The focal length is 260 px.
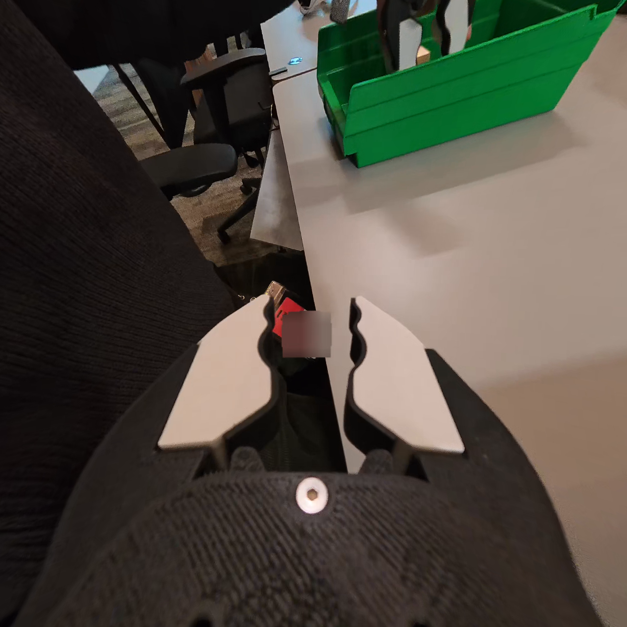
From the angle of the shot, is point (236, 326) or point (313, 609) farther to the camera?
point (236, 326)

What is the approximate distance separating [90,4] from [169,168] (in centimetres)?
16.1

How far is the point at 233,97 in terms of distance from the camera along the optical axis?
851 mm

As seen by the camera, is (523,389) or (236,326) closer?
(236,326)

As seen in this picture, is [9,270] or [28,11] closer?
[9,270]

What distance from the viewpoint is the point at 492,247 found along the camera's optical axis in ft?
0.889

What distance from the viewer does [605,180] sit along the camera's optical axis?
280 mm

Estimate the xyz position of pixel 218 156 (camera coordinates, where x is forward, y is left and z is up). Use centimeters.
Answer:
(38.6, 14.0, 23.1)

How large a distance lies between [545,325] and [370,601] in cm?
26.7

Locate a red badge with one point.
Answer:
(286, 310)

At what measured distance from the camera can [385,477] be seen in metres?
0.053

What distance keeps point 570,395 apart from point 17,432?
1.146 ft

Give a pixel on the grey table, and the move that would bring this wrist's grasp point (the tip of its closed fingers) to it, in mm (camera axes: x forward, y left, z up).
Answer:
[475,271], offset (116, -161, 35)

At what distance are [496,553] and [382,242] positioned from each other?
29.1cm

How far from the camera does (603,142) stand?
306 millimetres

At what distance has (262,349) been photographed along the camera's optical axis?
94 mm

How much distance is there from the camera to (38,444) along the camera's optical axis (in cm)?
14.2

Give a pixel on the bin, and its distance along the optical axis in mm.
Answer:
[451, 98], 310 mm

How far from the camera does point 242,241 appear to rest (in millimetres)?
1401

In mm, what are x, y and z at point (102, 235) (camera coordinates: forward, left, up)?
(193, 155, 57)
